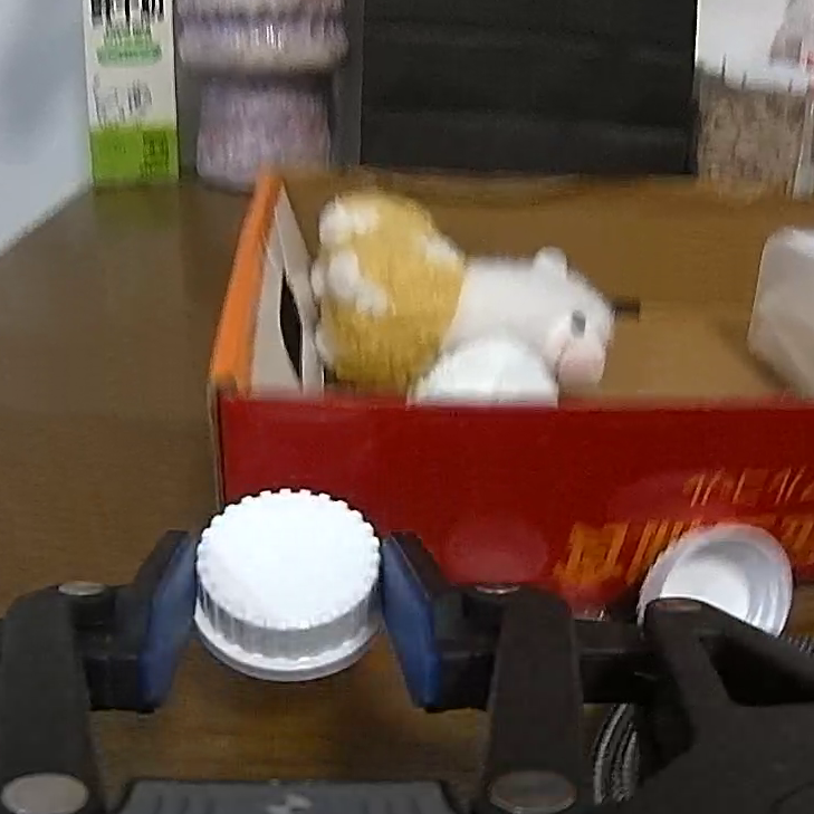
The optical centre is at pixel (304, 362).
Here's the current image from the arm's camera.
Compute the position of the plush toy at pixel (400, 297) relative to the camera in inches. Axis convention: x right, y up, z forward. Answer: (1.6, 0.7, 12.2)
